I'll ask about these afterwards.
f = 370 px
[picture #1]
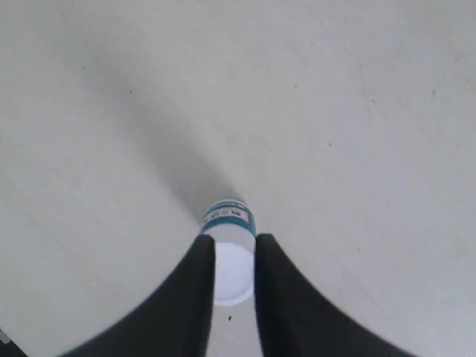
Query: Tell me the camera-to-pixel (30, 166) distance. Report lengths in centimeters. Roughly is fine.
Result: 25 centimetres
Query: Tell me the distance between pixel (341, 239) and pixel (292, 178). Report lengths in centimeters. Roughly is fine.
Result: 6 centimetres
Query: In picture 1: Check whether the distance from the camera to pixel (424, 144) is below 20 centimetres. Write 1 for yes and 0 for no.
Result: 0
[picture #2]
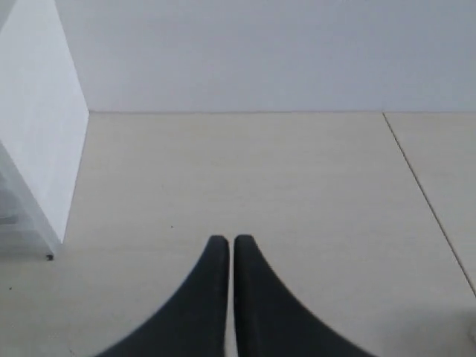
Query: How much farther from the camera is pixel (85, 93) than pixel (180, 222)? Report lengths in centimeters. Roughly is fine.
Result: 8 centimetres
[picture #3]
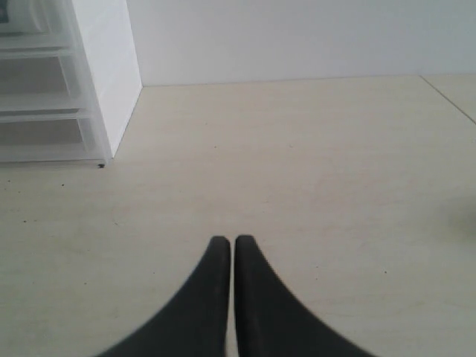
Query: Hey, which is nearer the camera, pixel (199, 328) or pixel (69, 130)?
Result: pixel (199, 328)
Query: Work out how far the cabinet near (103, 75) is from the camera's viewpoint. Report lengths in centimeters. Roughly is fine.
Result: 46 centimetres
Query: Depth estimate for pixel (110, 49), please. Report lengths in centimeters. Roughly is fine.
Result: 49 centimetres
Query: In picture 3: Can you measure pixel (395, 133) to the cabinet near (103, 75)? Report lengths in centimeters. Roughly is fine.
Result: 39 centimetres
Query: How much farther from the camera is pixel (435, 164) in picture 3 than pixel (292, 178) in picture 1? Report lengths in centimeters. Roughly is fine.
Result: 20 centimetres
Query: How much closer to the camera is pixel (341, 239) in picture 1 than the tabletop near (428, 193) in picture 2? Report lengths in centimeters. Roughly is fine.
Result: 29 centimetres
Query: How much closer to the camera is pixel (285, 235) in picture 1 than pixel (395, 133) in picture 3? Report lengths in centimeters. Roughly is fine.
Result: 25 centimetres
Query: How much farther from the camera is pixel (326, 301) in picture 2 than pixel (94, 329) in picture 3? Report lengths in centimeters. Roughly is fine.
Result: 15 centimetres
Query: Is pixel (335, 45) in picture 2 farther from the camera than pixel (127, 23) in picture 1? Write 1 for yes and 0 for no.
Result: 1
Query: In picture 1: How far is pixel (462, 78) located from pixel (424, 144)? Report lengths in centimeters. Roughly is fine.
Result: 5 centimetres
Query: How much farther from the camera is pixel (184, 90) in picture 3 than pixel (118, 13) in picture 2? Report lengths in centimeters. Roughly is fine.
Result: 18 centimetres
